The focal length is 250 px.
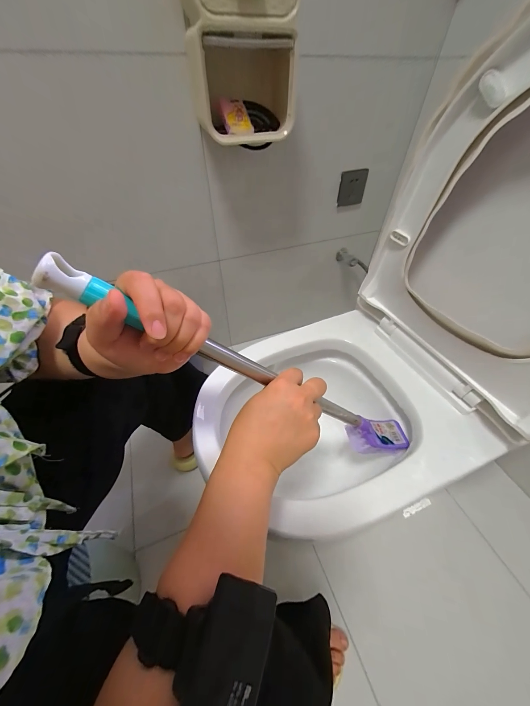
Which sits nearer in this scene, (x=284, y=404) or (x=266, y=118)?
(x=284, y=404)

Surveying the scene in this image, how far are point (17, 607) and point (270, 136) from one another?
2.295 ft

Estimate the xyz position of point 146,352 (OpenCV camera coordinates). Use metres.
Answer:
(-0.094, 0.000, 0.201)

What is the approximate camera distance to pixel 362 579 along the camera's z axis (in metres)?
0.658

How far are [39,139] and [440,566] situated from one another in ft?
5.535

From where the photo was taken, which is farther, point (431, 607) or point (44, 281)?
point (431, 607)

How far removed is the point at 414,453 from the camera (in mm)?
369

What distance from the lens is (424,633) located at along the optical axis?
55.6cm

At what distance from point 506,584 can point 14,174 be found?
1.876 meters

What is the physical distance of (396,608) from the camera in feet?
1.969

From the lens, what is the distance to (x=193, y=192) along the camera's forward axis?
74.9 cm

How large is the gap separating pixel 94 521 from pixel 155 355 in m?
0.679

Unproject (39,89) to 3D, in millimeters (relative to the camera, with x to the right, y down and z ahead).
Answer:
(-609, -713, 684)

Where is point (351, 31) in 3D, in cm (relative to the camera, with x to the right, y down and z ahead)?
(16.8, -62.7, 49.3)

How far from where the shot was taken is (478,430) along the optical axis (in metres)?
0.390

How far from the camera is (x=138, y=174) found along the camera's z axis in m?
0.818

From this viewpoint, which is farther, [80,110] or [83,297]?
[80,110]

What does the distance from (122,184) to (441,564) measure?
147.4cm

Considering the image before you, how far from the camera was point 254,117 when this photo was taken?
543 mm

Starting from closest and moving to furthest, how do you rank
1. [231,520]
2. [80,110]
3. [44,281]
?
[44,281] → [231,520] → [80,110]

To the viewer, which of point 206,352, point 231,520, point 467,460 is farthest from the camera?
point 467,460

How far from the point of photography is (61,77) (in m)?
0.643

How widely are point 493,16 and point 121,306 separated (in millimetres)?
915
